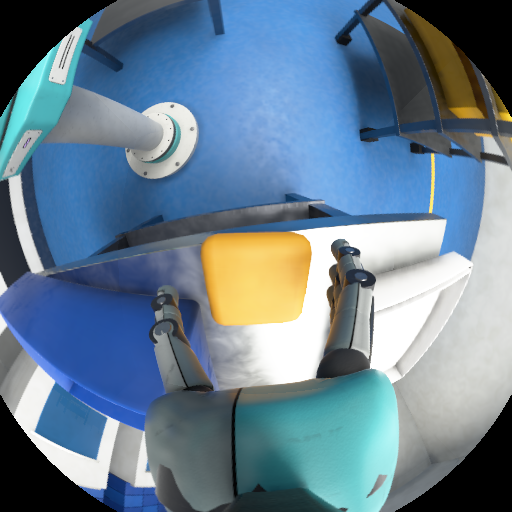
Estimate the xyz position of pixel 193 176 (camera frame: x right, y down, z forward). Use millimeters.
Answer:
(-358, -455, 890)

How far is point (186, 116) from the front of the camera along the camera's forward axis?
2.268ft

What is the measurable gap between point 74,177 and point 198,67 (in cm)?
121.4

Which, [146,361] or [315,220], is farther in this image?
[315,220]

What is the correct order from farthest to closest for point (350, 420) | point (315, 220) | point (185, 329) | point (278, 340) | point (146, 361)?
point (278, 340)
point (315, 220)
point (185, 329)
point (146, 361)
point (350, 420)

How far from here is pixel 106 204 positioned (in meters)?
0.885

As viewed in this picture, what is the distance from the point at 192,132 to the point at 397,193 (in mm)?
1458

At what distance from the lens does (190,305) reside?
0.593ft

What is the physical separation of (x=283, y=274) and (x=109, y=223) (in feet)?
4.505

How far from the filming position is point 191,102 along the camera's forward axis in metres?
0.686

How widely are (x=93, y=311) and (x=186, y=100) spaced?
1.126 metres

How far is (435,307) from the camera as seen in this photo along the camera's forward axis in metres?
0.244

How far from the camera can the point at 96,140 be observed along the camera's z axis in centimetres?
30.2

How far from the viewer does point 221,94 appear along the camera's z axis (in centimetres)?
68.2

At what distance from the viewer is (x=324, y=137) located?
0.822 metres

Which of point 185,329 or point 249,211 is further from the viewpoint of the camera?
point 249,211

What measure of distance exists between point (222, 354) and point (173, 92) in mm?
1275

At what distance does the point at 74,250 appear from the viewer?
99.3cm

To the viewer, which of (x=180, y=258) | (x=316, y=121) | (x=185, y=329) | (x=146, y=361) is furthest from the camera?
(x=316, y=121)

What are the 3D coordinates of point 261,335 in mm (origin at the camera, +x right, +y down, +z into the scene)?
(8, 112, 229)

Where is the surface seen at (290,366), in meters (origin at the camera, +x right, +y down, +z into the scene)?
(0.064, 0.206, 0.278)

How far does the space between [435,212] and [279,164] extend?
1.660 meters

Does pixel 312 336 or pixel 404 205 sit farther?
pixel 404 205
